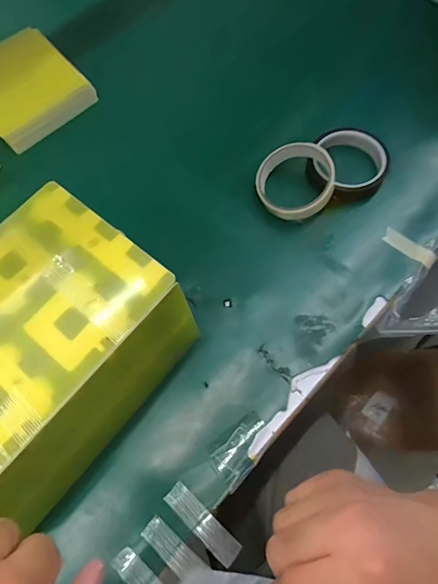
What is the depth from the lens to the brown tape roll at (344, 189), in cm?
44.0
